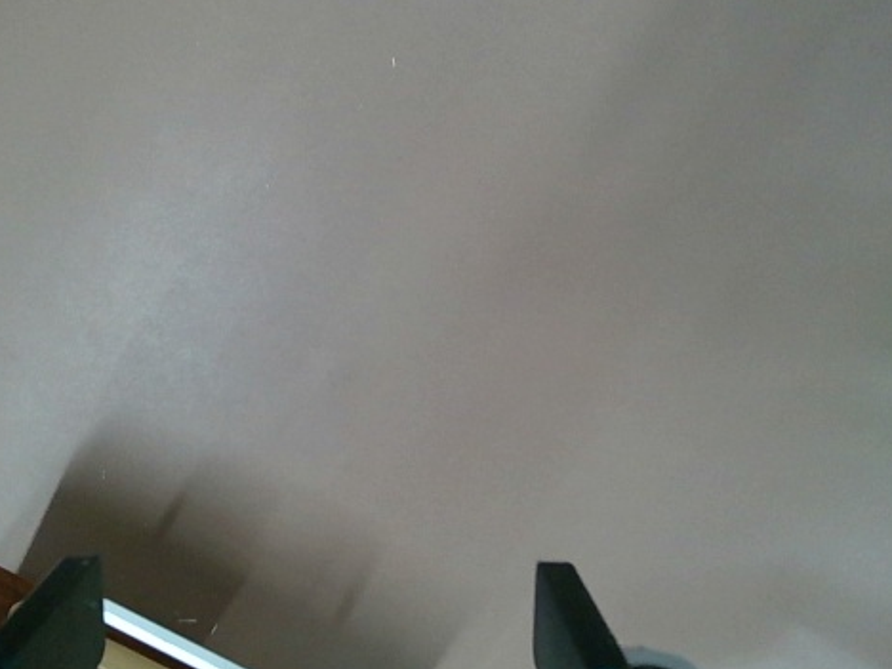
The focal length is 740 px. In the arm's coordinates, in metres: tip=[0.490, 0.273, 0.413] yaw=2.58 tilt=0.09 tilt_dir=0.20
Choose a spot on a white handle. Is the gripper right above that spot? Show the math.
White handle: pixel (126, 624)
Spot straight below the gripper: (390, 292)
Offset right in the image: about -0.174 m
Offset up in the image: about -0.205 m
Image right, in the arm's axes = (cos(yaw), sin(yaw)) = (cos(2.58), sin(2.58)) = (-0.846, 0.533)
Image up, in the arm's axes = (-sin(yaw), cos(yaw)) = (-0.533, -0.846)
Move = offset right * image right + offset up * image up = -0.174 * (-0.846, 0.533) + (-0.205) * (-0.533, -0.846) = (0.256, 0.081) m
Target = tip + move = (0.490, 0.273) + (0.256, 0.081) = (0.746, 0.354) m
Length of the move = sqrt(0.256^2 + 0.081^2) = 0.269 m
Lined up (within 0.02 m)? 0.269 >= 0.02, so no
